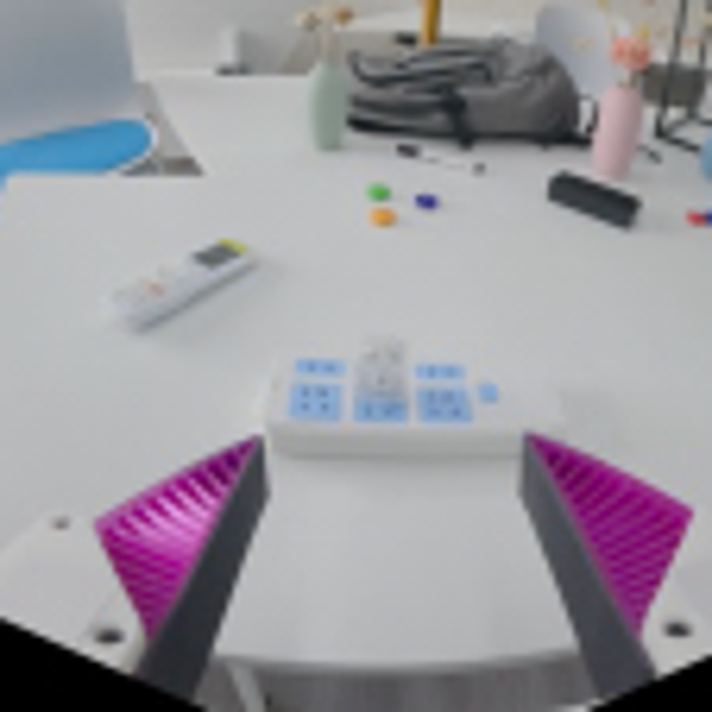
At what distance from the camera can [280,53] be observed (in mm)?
1608

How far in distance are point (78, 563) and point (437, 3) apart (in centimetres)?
155.7

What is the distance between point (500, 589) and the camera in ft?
1.015

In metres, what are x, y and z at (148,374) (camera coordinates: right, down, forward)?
(-0.173, 0.022, 0.439)

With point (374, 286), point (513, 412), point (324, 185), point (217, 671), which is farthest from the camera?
point (217, 671)

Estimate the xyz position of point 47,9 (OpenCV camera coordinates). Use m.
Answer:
(-0.744, -0.740, 0.932)

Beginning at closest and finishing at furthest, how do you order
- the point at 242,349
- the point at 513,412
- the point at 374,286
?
the point at 513,412
the point at 242,349
the point at 374,286

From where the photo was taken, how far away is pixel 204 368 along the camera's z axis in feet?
1.477

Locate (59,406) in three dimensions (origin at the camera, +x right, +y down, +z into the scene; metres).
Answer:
(-0.239, 0.052, 0.401)

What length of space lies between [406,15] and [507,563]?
102.69 inches

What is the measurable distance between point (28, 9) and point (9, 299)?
913mm

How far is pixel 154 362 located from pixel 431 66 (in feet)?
2.421

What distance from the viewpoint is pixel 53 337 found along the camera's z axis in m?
0.462

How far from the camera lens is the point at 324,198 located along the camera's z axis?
2.323 ft

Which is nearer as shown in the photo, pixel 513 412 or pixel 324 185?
pixel 513 412

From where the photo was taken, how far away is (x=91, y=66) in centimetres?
104.6

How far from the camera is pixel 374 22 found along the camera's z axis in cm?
211.1

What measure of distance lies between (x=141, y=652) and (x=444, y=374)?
357mm

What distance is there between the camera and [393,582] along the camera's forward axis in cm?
31.5

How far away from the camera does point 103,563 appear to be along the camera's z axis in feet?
0.297

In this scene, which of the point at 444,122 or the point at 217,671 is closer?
the point at 444,122

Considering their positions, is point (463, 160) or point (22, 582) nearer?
point (22, 582)

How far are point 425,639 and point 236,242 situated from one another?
0.436 m
